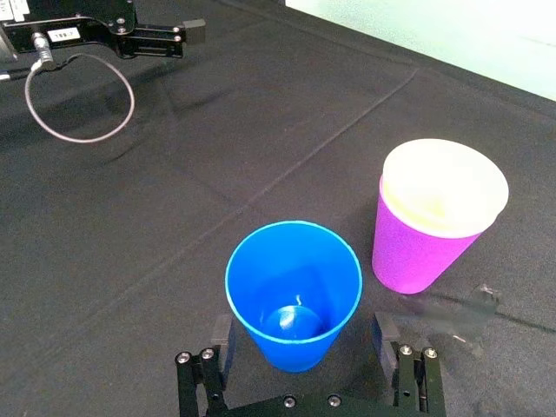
How far does the surface at (439, 270) lie from the point of view of this shot, in millimetres? No need to be exact. Digits only. 210
Find the distance between the surface at (109, 51) and the surface at (55, 261). Report lengths in millimetres. No need to be exact. Digits only. 355
At what distance from the camera does the surface at (112, 280) appear, in millimetres? No need to be exact. Digits only. 255
Distance between the surface at (446, 53) and the surface at (128, 16) please
Report lengths in millimetres. No need to be exact. Digits only. 643
Distance, the surface at (346, 33) to the surface at (112, 280), in millimetres? No need to be exact. Digits only. 461
So how far away from us is the surface at (109, 51) in this picture, in millimetres? No need to be exact. Digits only. 486
depth of the surface at (128, 16)
Report lengths in millimetres. No need to be exact. Digits only. 274
